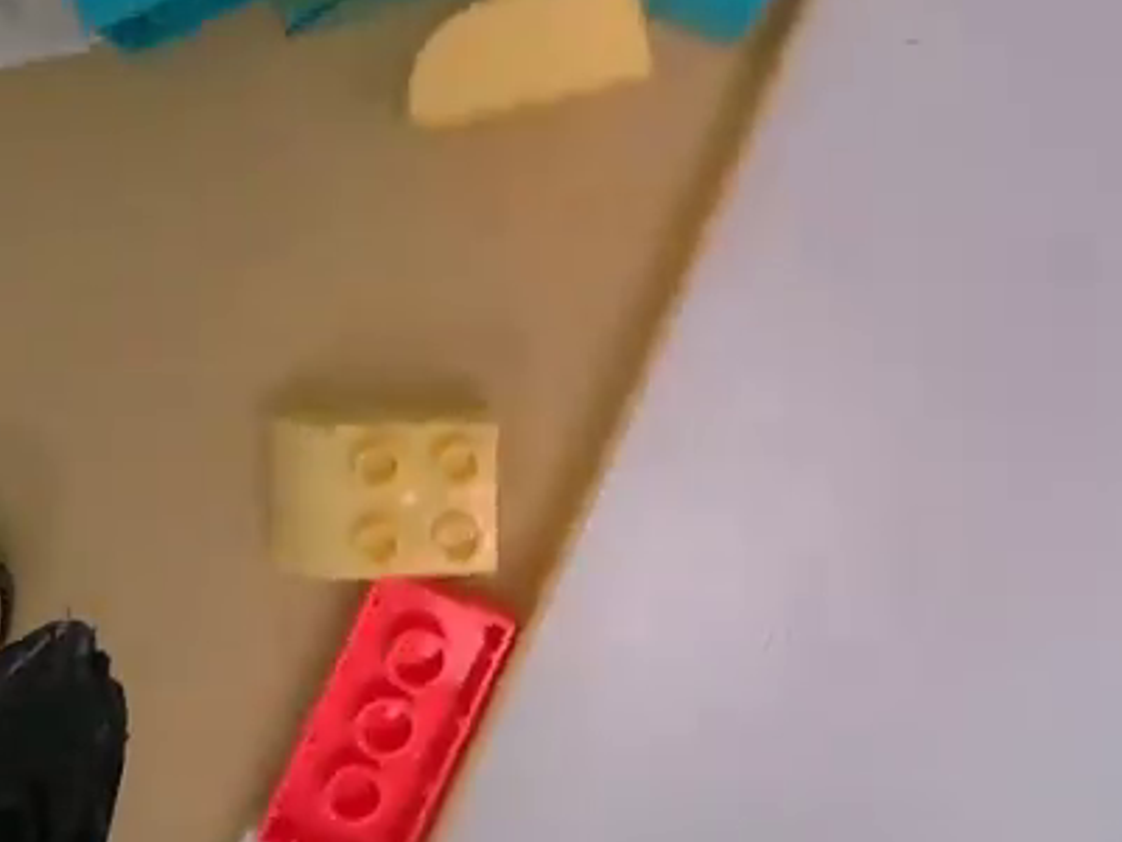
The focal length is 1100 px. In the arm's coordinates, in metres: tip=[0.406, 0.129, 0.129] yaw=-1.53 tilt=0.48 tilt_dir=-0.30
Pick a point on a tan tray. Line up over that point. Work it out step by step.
Tan tray: at (20, 311)
Where the gripper would land: (515, 442)
Gap right in the picture ≈ -0.103 m
Gap up in the picture ≈ 0.030 m
Picture right, in the arm's axes = (cos(yaw), sin(yaw)) = (cos(-1.53), sin(-1.53)) = (0.041, -0.999)
Picture up, in the arm's axes = (-sin(yaw), cos(yaw)) = (0.999, 0.041)
Move = gap right × picture right + gap up × picture up = -0.103 × (0.041, -0.999) + 0.030 × (0.999, 0.041) = (0.026, 0.104) m
New position = tip + move = (0.406, 0.129) + (0.026, 0.104) = (0.432, 0.233) m
Length of the move = √(0.026² + 0.104²) = 0.107 m
Lined up already (within 0.02 m)? 0.107 ≥ 0.02, so no
